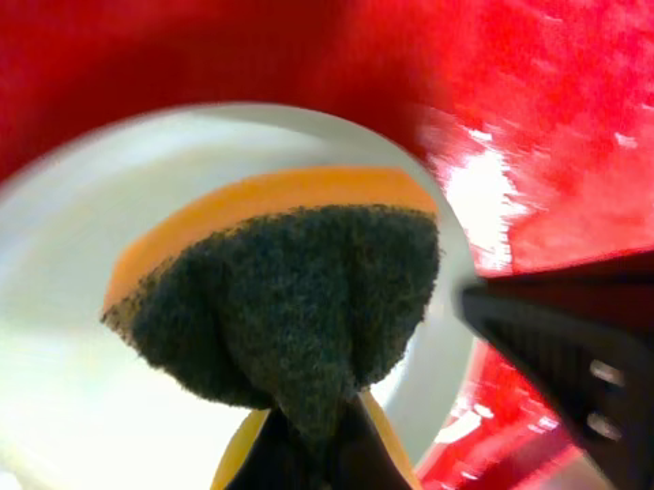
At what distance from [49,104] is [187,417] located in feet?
0.367

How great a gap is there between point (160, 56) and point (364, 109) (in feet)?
0.212

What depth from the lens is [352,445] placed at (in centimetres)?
6.5

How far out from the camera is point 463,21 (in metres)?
0.150

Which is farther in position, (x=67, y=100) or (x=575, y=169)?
(x=575, y=169)

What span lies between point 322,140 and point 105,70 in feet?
0.213

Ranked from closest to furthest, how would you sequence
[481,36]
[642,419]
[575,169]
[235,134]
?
1. [642,419]
2. [235,134]
3. [481,36]
4. [575,169]

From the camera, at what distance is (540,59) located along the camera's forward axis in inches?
6.60

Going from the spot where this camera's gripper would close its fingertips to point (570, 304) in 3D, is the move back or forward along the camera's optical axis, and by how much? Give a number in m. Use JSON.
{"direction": "forward", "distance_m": 0.029}

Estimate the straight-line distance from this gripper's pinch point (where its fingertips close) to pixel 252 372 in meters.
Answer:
0.024

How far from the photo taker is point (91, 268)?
130 millimetres

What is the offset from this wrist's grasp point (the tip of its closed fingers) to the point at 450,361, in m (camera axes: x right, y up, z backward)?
(0.054, -0.016, -0.094)

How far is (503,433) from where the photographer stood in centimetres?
24.2

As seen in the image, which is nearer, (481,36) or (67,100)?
(67,100)

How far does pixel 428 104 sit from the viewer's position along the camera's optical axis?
0.156 metres

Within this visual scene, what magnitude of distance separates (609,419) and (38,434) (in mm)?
174

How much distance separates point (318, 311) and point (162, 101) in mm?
83

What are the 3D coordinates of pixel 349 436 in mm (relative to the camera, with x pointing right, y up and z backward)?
(3, -30, -68)

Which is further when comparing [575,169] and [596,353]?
[575,169]

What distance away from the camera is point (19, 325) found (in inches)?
5.04

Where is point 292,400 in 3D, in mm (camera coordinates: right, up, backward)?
(-6, -26, -75)

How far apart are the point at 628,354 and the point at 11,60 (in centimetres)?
16.4

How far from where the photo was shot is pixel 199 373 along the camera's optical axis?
81mm

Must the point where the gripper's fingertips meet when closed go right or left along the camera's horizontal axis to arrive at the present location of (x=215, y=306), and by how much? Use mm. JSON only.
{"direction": "left", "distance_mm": 18}

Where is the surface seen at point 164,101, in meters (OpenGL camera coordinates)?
(-0.046, 0.040, -0.123)

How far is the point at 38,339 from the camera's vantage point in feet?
0.430

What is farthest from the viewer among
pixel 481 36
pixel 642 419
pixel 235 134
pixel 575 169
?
pixel 575 169
